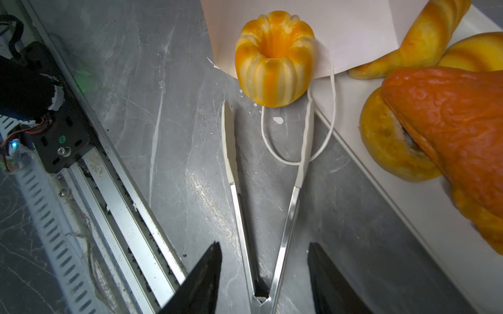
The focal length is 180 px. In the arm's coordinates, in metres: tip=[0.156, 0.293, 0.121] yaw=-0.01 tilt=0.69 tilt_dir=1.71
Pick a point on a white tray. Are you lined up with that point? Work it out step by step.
White tray: at (454, 244)
Where the gripper would land if lowered vertically: (272, 220)
Offset right in the image: about 0.183 m
Offset up in the image: about -0.021 m
Image right, in the arm's axes = (cos(yaw), sin(yaw)) = (cos(-0.01), sin(-0.01)) = (1.000, -0.010)
Image up, in the arm's axes = (-sin(yaw), cos(yaw)) = (0.010, 1.000)
Move = offset right * image right + offset up * image up = 0.183 * (1.000, -0.010) + (-0.021) * (0.010, 1.000) = (0.183, -0.023) m
New position = tip + move = (0.156, 0.293) + (0.183, -0.023) = (0.339, 0.270) m
Length of the move = sqrt(0.183^2 + (-0.023)^2) = 0.184 m
Lined up (within 0.02 m)? 0.184 >= 0.02, so no
